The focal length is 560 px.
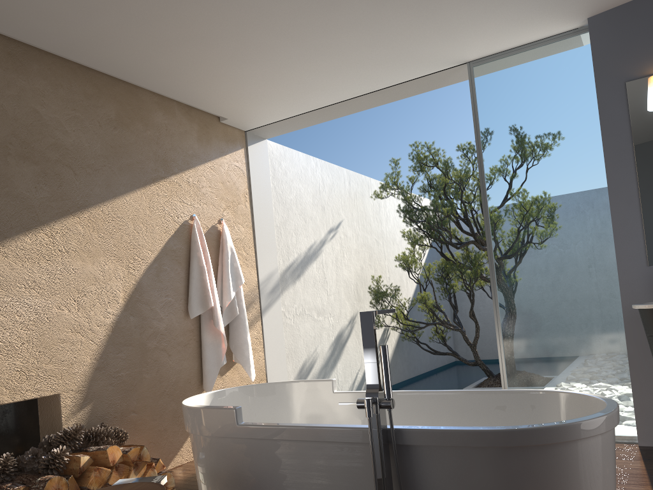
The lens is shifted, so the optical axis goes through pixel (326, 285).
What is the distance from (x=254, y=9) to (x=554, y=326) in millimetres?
3035

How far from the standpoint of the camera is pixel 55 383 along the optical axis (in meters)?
3.64

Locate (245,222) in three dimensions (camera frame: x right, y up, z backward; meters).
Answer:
(-0.80, 0.62, -5.53)

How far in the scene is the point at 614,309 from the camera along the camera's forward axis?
4019 mm

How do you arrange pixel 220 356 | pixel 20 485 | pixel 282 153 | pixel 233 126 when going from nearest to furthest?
1. pixel 20 485
2. pixel 220 356
3. pixel 233 126
4. pixel 282 153

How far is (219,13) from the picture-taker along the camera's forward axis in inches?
137

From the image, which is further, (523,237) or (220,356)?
(220,356)

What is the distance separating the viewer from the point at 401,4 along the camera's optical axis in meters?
3.57

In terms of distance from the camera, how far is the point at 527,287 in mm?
4316

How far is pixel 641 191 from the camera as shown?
3.82 m

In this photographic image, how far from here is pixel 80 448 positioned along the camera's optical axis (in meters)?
3.57

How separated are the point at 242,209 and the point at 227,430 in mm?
3296

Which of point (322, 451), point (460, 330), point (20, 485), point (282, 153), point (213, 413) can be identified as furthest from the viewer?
point (460, 330)

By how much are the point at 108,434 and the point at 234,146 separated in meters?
3.01

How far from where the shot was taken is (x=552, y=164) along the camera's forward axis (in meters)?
4.22

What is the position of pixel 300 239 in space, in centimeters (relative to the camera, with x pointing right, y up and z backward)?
(-29, 52, -637)

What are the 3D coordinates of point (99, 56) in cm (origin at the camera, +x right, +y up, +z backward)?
(-156, 158, -387)

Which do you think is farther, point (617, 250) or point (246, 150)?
point (246, 150)

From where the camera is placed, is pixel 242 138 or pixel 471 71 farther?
pixel 242 138

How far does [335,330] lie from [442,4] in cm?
403

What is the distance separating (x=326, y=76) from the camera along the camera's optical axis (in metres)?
4.55

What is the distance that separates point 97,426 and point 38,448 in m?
0.41

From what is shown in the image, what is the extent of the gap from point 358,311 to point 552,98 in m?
3.83
